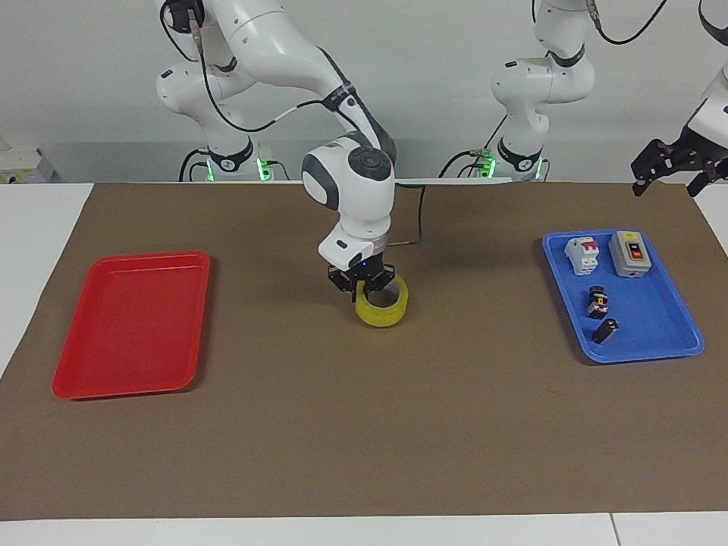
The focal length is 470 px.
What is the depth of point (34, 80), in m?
1.622
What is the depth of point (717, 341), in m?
0.989
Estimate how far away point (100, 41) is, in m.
1.526
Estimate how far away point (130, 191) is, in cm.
121.3
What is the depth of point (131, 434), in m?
0.851
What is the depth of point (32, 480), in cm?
80.4
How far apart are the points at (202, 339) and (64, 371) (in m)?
0.255
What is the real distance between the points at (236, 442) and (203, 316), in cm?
27.9
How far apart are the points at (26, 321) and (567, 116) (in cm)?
186.8
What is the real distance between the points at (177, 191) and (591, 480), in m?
1.145
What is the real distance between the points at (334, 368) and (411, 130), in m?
1.226
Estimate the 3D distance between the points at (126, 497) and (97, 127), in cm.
151.2
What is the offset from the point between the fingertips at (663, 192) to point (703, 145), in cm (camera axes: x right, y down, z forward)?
-2.2, -4.1, -12.5
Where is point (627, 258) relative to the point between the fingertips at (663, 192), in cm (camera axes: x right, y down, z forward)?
10.2, 9.7, 29.9
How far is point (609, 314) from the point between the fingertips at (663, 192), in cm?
33.7
